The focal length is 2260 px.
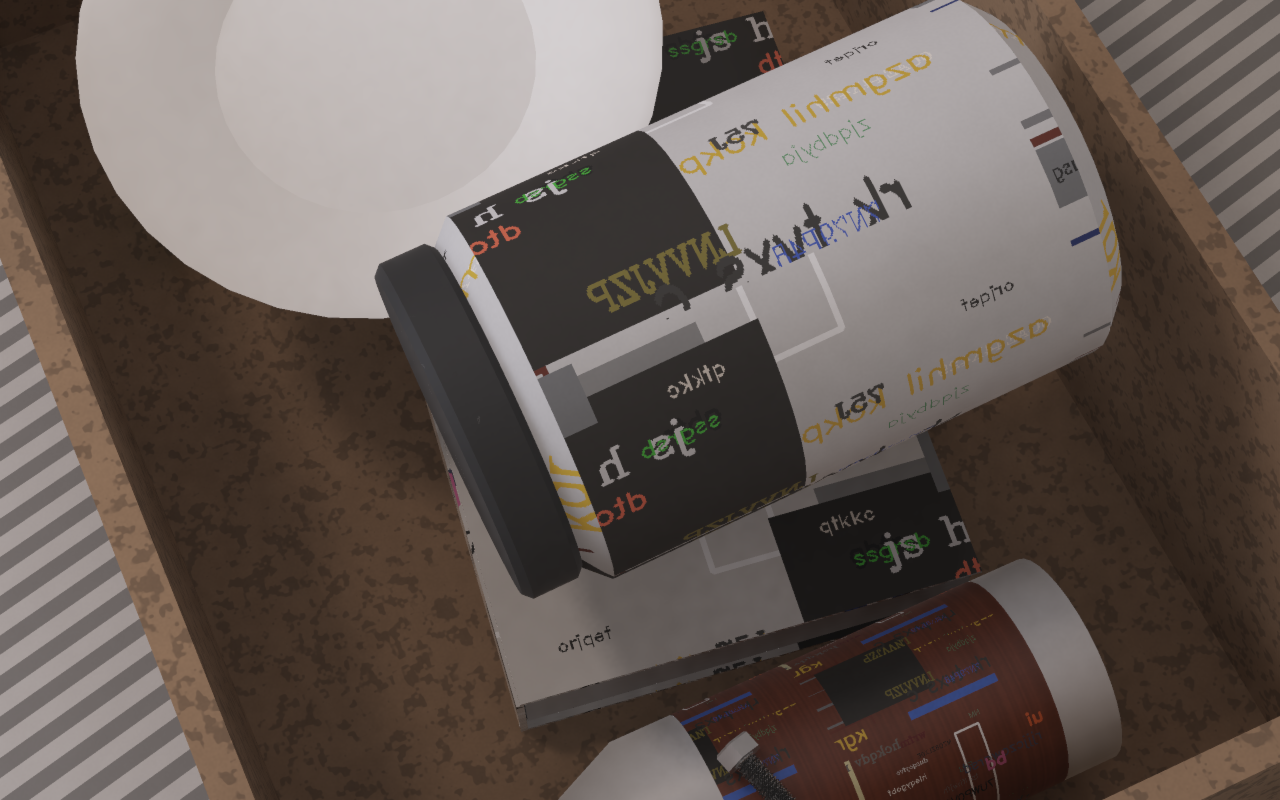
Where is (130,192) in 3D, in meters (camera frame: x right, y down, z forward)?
(-0.127, -0.052, 0.562)

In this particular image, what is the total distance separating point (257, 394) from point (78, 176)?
0.302ft

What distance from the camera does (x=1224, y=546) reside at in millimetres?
574

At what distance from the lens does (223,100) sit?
58.4cm

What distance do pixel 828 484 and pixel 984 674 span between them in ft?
0.258

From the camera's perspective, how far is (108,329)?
2.116 ft

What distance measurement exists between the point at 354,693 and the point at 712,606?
9.8 centimetres

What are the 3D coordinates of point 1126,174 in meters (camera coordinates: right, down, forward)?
(0.117, -0.054, 0.541)

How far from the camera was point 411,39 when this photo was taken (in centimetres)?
58.9

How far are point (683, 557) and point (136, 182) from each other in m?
0.169

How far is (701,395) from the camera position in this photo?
0.470 metres

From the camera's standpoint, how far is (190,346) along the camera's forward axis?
642 mm

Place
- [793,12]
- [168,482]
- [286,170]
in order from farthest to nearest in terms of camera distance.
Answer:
[793,12], [168,482], [286,170]

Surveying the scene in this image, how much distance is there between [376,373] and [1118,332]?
0.675 feet

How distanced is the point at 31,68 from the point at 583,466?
0.298m

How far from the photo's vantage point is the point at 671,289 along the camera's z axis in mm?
468

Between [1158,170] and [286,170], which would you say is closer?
[1158,170]

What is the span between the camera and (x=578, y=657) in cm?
57.8

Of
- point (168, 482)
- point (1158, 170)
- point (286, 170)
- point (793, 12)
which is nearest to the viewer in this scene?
point (1158, 170)

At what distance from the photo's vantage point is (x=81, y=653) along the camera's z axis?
0.606 m

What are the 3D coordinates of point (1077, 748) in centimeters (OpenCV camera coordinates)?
(10.6, 8.5, 54.9)

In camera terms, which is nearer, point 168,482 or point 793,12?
point 168,482
